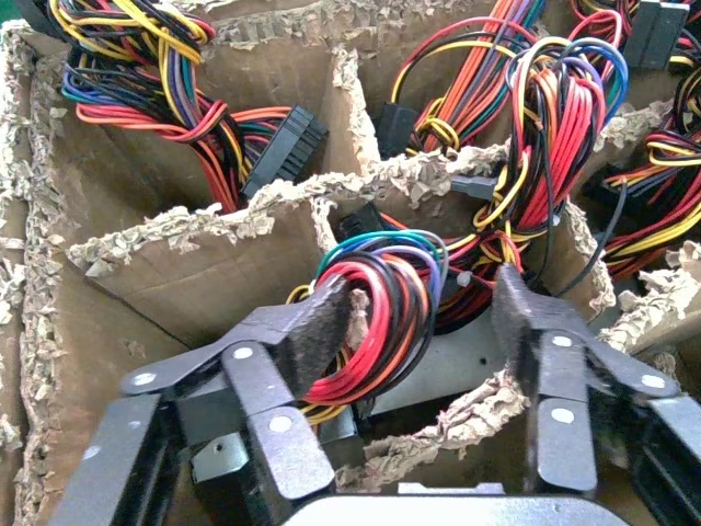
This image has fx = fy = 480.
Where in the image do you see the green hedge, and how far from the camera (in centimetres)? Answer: no green hedge in this image
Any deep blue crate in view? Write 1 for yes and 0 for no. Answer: 0
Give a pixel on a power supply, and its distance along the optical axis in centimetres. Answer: <451, 367>, 25 centimeters
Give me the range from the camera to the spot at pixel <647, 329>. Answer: around 15 centimeters
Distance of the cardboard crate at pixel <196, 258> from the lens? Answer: around 18 centimeters
